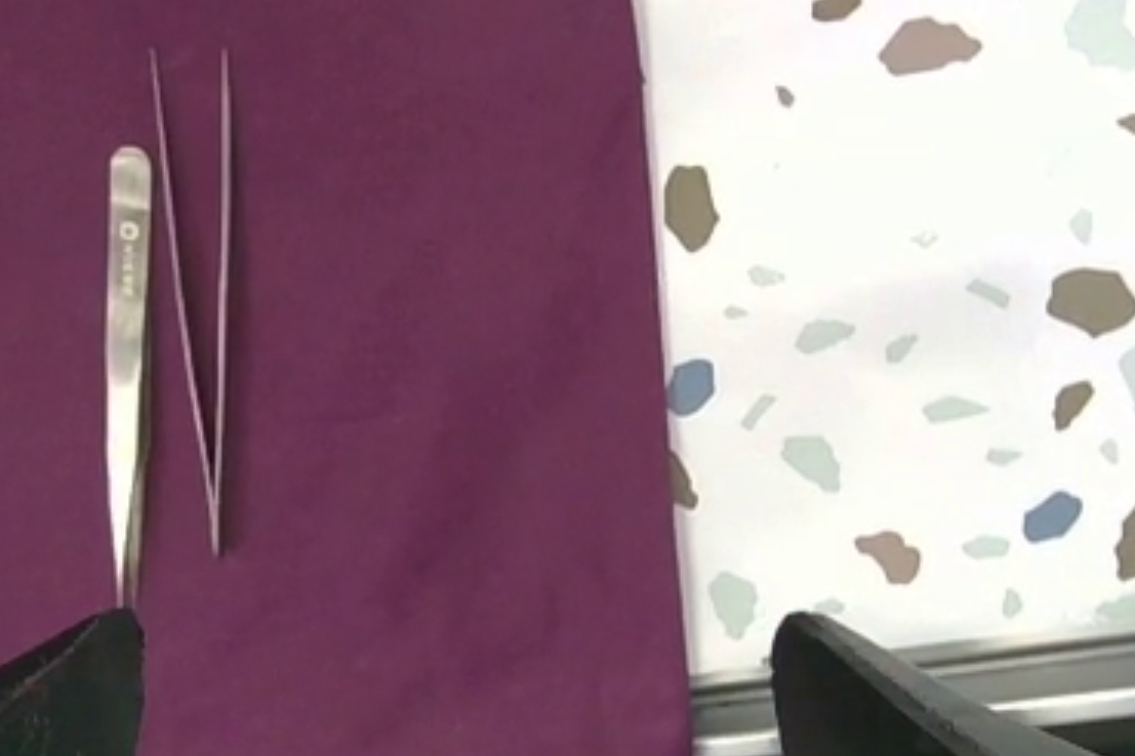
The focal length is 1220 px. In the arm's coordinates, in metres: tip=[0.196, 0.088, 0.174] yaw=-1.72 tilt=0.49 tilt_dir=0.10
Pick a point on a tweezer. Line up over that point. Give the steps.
Tweezer: pixel (130, 225)
Spot straight below the gripper: (548, 312)
Gap right in the image ≈ -0.104 m
Gap up in the image ≈ 0.020 m
Image right, in the arm's axes = (cos(yaw), sin(yaw)) = (cos(-1.72), sin(-1.72)) = (-0.149, -0.989)
Image up, in the arm's axes = (-sin(yaw), cos(yaw)) = (0.989, -0.149)
Move = gap right × image right + gap up × image up = -0.104 × (-0.149, -0.989) + 0.020 × (0.989, -0.149) = (0.035, 0.100) m
Target = tip + move = (0.196, 0.088) + (0.035, 0.100) = (0.231, 0.188) m
Length of the move = √(0.035² + 0.100²) = 0.106 m
Lined up before the move (within 0.02 m)? 0.106 ≥ 0.02, so no
